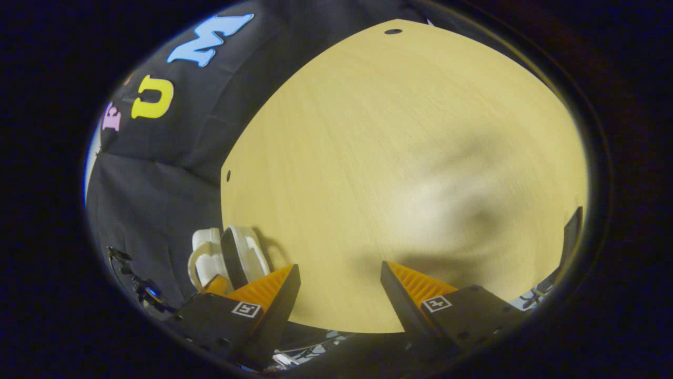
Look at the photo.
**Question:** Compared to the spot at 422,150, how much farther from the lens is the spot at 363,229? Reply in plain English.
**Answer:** The spot at 363,229 sits 3.8 cm further back.

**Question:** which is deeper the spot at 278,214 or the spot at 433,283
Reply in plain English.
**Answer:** Probably the spot at 278,214.

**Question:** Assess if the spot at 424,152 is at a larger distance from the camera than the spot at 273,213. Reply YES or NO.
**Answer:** NO

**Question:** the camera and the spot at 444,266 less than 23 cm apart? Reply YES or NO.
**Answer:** YES

